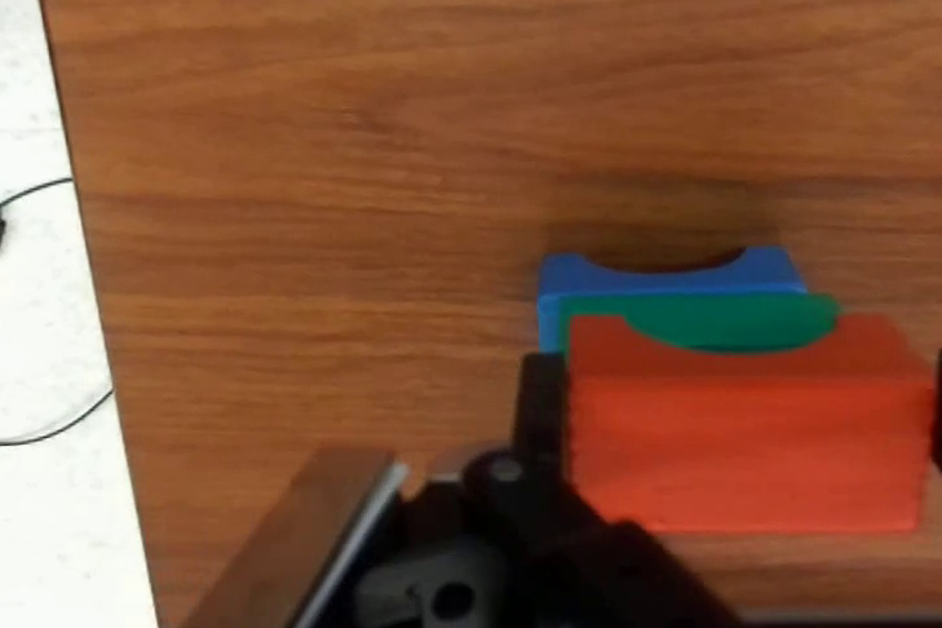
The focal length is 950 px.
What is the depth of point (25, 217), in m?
1.054
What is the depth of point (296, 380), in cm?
26.0
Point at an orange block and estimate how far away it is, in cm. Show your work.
Position in the image: (724, 442)
Endpoints: (750, 353), (750, 531)
Apparent size = 531 - 353 = 178 px
True size: about 3.1 cm
Depth = focal length * true size / apparent size = 950 * 3.1 / 178 = 16.5 cm
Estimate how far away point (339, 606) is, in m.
0.098
